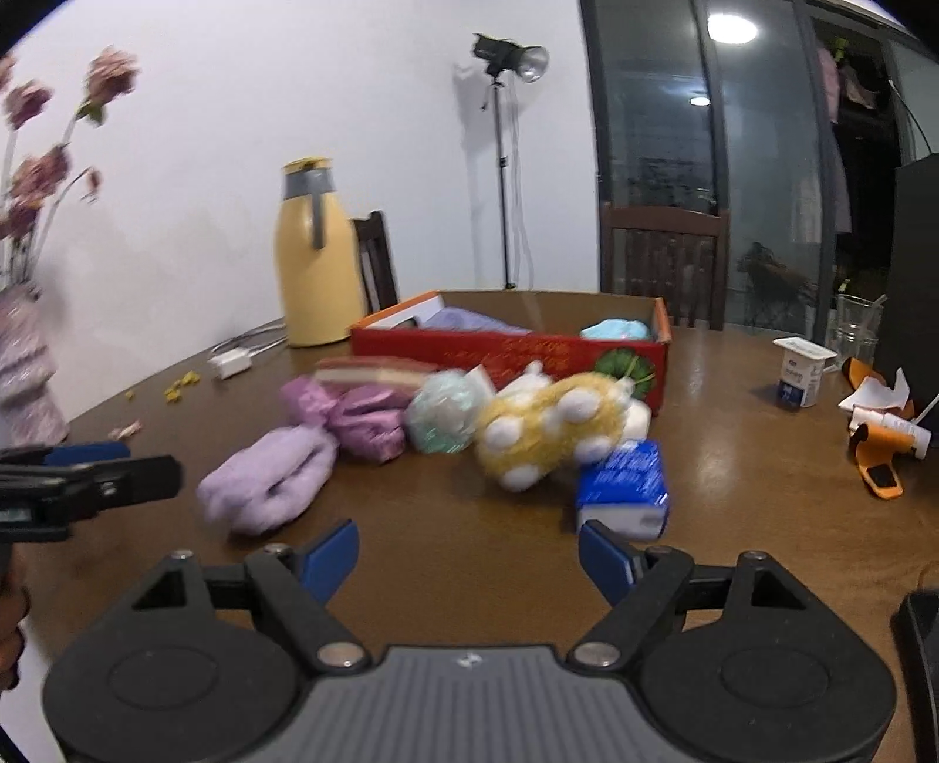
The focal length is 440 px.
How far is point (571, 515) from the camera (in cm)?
26.6
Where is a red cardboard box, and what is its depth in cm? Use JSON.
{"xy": [517, 351], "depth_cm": 38.7}
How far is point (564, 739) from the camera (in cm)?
4.0
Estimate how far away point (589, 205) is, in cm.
174.0
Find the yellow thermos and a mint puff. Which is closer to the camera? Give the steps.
Yellow thermos: pixel (317, 252), depth ~ 60.7 cm
Mint puff: pixel (443, 411), depth ~ 33.0 cm
Depths: 33.0 < 60.7
Closer: mint puff
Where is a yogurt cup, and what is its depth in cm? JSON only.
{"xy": [801, 369], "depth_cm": 36.3}
